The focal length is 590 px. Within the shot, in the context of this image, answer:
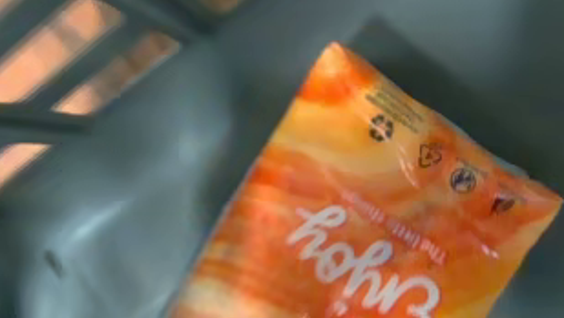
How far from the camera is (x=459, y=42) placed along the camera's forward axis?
0.13 metres

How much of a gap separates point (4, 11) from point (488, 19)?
0.10 m

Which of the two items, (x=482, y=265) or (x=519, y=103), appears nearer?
(x=482, y=265)

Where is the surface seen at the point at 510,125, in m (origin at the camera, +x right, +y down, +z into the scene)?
(0.051, -0.007, 0.130)

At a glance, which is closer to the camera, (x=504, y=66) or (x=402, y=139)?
(x=402, y=139)

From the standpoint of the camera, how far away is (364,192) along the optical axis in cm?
10.6

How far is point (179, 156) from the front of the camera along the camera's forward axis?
0.464 feet

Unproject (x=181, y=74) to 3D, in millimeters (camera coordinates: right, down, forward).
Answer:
(-22, -18, 131)

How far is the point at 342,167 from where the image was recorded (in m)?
0.11

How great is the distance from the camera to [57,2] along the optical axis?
84 mm

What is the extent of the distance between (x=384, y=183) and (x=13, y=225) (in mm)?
92

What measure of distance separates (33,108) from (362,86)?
60mm

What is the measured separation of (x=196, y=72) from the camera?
5.19 inches

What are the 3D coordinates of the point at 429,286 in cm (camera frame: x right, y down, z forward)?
(2.7, 2.3, 10.5)

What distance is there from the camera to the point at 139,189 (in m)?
0.14

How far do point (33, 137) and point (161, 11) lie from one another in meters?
0.04

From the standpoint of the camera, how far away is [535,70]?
0.419ft

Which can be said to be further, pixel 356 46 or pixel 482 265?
pixel 356 46

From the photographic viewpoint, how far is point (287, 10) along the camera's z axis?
0.13m

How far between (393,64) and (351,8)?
0.02m

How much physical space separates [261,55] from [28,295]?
0.278ft
